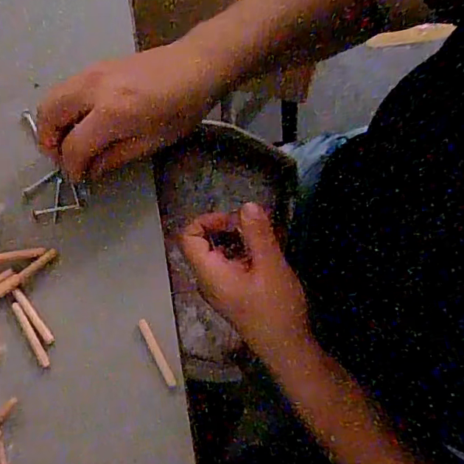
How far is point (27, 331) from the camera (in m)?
0.330
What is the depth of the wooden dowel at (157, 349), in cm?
32.8
